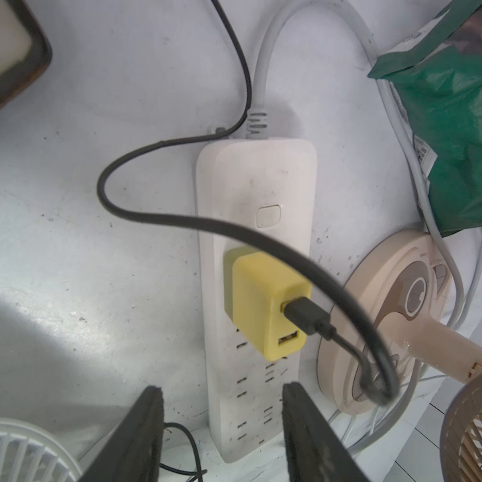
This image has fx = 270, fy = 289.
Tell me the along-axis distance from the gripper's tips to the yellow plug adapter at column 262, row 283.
3.9 cm
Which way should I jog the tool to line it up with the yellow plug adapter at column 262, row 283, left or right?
right
